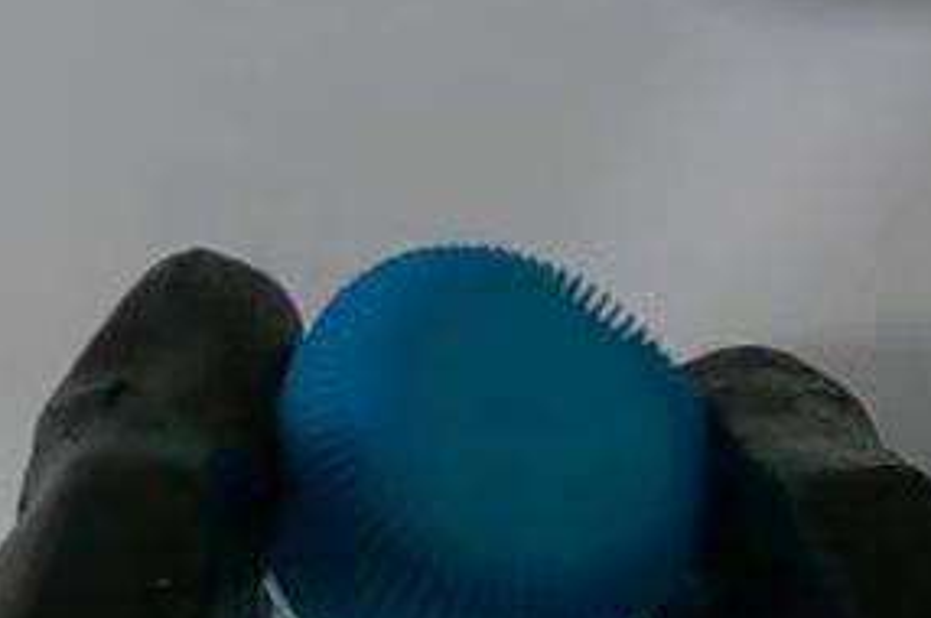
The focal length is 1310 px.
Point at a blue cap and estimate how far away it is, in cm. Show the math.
Position in the image: (496, 450)
Edges: (285, 470), (701, 487)
Apparent span = √((701 - 285)² + (487 - 470)²) = 416 px
Physical span ≈ 2.7 cm
Distance from the camera = focal length · physical span / apparent span = 1310 · 2.7 / 416 = 8.5 cm
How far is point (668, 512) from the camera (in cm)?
8.3
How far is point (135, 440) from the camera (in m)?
0.074
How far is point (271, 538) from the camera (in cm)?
8.2
